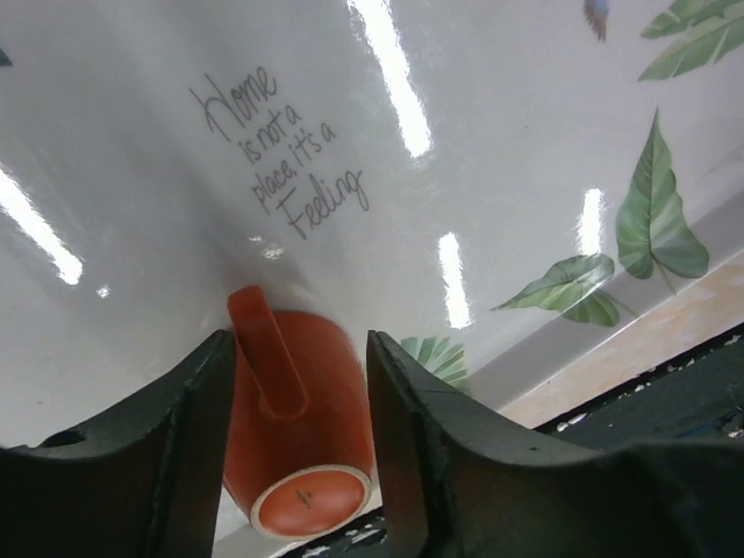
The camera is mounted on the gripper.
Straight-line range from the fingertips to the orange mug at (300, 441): 2.7 cm.
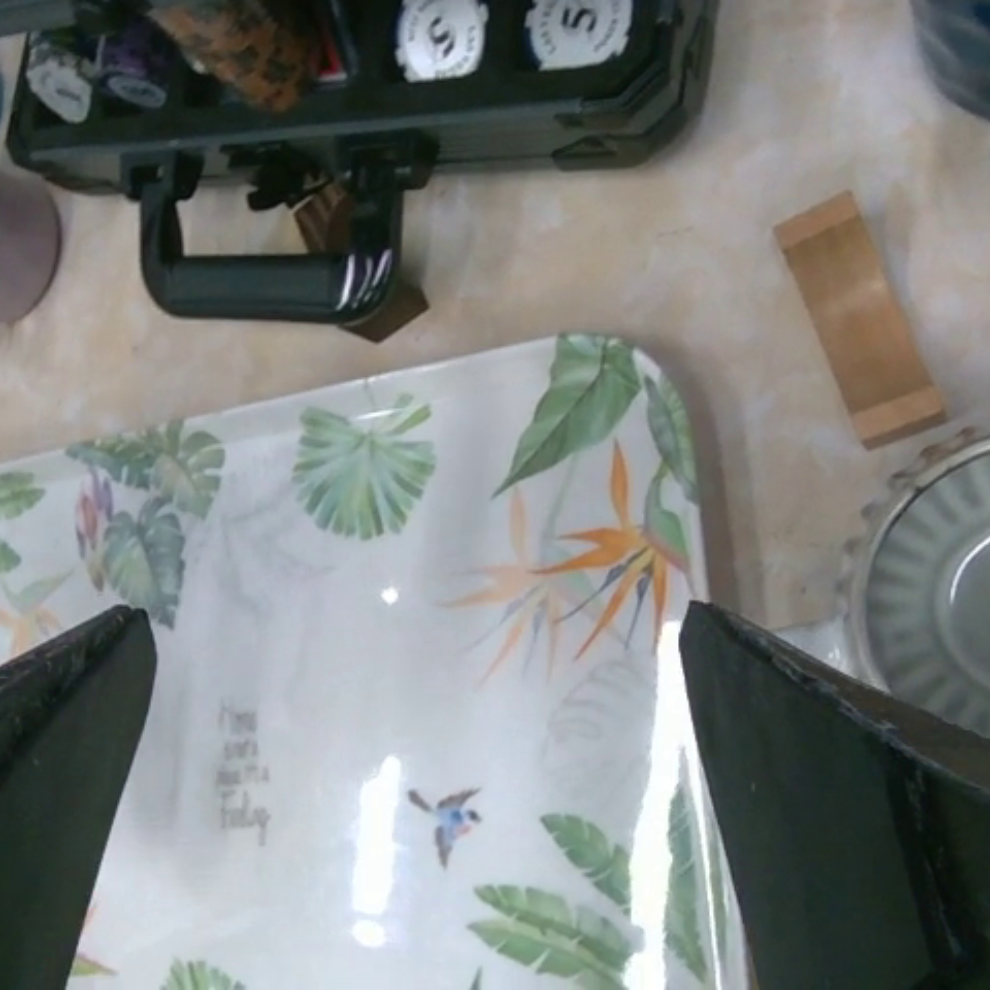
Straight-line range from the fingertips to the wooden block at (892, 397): 19.7 cm.
